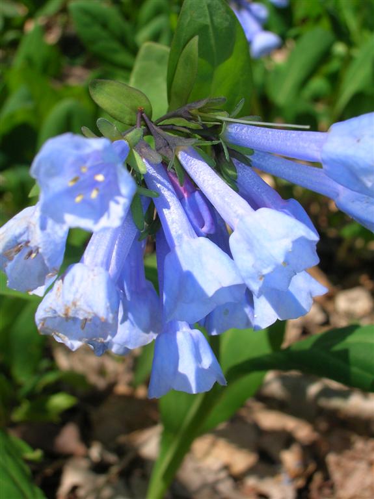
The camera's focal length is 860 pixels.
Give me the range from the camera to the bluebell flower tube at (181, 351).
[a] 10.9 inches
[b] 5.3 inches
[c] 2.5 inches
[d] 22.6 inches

[b] 5.3 inches

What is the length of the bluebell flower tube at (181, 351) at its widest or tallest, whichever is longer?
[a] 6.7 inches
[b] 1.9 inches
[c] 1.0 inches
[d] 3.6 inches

[c] 1.0 inches

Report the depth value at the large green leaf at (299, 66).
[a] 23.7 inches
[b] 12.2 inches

[b] 12.2 inches

